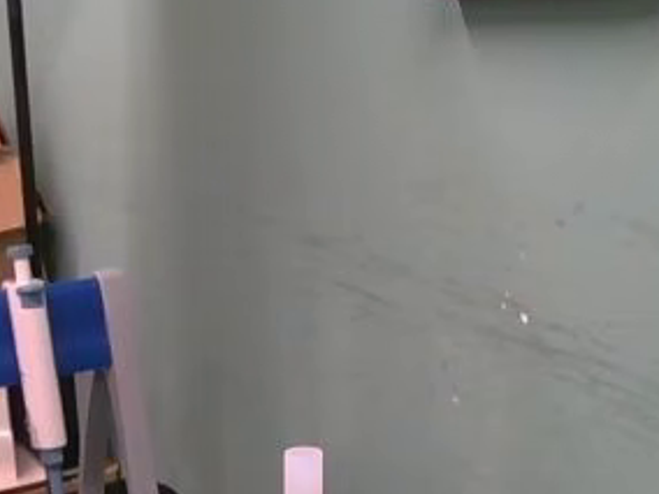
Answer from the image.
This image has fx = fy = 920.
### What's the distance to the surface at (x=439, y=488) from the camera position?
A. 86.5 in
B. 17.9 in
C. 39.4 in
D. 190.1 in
C.

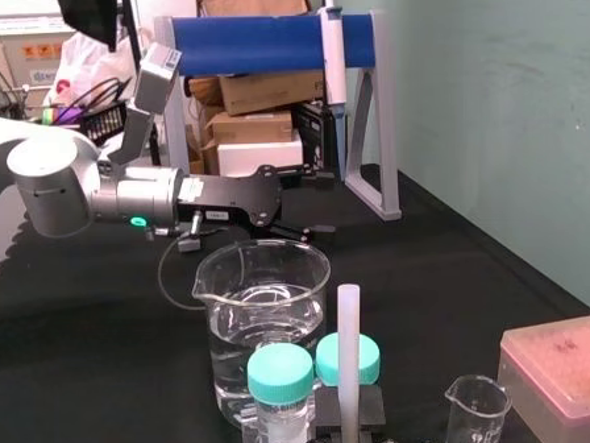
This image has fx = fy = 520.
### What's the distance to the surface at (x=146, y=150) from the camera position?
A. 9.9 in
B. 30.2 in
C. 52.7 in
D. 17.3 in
C.

